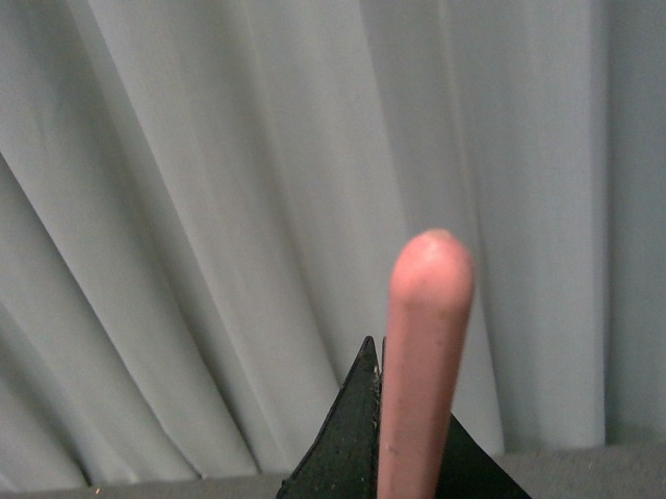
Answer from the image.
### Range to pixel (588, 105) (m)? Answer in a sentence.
That's 0.299m.

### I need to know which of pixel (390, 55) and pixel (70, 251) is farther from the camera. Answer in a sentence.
Pixel (70, 251) sits farther back.

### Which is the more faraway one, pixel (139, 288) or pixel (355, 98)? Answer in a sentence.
Pixel (139, 288) is farther.

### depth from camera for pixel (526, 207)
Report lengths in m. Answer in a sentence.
It's roughly 0.360m from the lens.

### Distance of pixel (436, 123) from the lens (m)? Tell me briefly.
Roughly 0.329m from the viewpoint.

